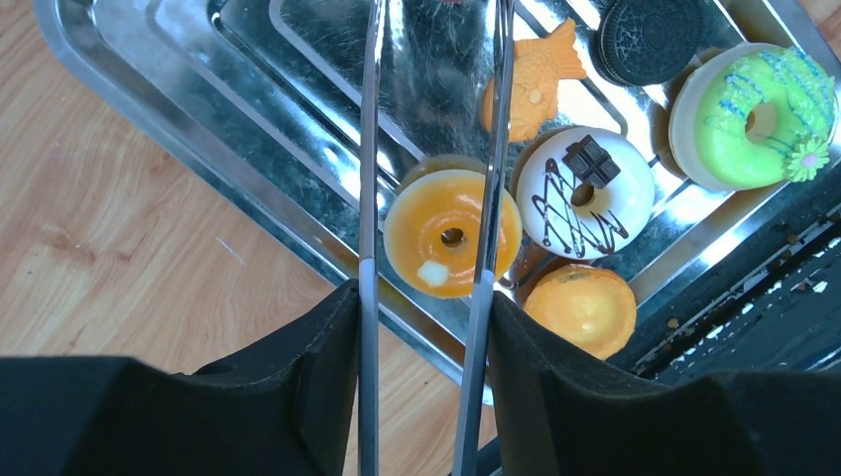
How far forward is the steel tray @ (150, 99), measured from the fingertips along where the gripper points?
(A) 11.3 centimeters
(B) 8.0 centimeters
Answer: (A) 11.3 centimeters
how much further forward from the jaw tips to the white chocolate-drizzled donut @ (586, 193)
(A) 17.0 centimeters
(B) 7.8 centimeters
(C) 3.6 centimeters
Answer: (B) 7.8 centimeters
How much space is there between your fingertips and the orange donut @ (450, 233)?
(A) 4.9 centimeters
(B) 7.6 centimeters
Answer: (B) 7.6 centimeters
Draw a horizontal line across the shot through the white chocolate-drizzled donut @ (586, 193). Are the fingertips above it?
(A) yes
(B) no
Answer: (B) no
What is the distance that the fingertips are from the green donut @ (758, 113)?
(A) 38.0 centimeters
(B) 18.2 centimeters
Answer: (B) 18.2 centimeters
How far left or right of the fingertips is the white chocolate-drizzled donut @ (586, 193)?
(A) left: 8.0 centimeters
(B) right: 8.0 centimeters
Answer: (B) right: 8.0 centimeters
